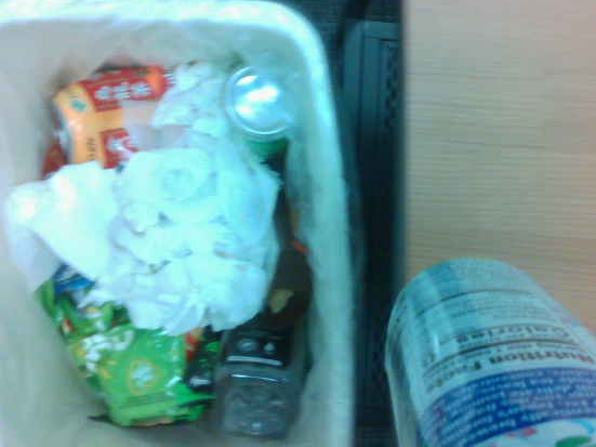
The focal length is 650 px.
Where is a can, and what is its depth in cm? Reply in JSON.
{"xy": [92, 133], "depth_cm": 46.2}
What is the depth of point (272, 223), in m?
0.50
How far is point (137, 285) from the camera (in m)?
0.47
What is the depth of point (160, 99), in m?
0.47
